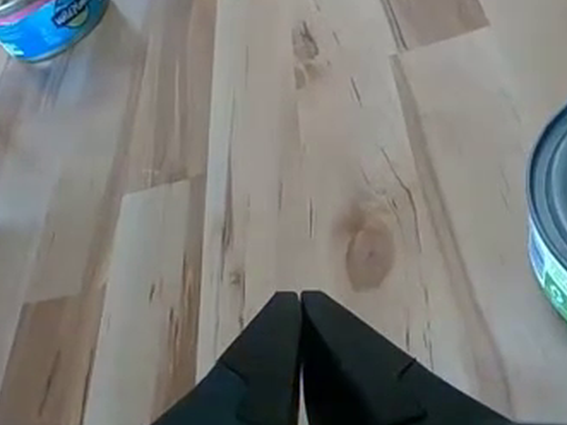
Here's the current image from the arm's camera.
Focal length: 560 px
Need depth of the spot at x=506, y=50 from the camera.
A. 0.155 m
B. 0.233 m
B. 0.233 m

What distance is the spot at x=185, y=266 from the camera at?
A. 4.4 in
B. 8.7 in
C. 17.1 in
B. 8.7 in

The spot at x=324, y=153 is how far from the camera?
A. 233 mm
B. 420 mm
A. 233 mm

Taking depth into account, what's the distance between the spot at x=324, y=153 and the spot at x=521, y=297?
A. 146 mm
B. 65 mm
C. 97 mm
C. 97 mm

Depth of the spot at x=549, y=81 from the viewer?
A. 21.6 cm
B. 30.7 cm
A. 21.6 cm

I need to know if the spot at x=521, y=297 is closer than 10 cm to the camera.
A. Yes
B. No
B. No

